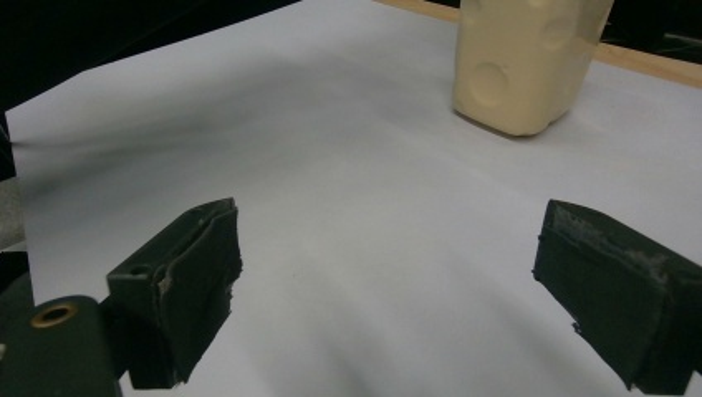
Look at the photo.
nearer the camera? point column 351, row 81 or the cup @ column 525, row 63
The cup @ column 525, row 63
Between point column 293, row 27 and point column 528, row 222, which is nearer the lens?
Point column 528, row 222
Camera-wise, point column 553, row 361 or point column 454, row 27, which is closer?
Point column 553, row 361
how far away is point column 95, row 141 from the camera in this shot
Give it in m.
0.344 meters
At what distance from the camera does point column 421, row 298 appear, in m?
0.195 meters
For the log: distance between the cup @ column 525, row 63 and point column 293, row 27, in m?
0.373 meters
